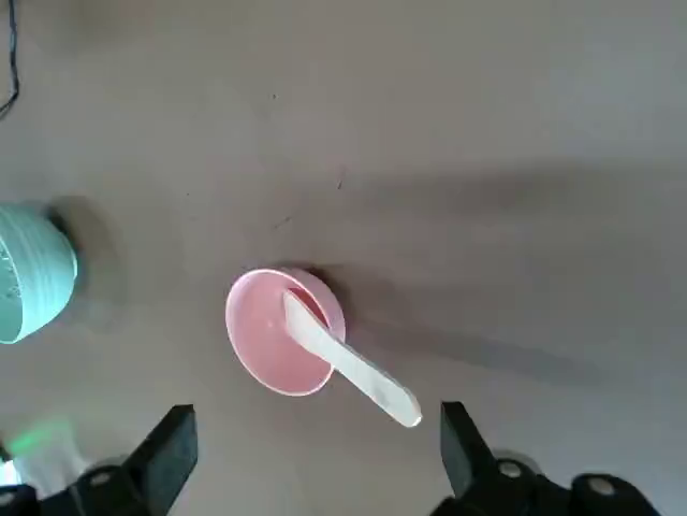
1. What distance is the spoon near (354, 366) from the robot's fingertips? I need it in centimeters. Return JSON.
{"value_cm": 15.3}
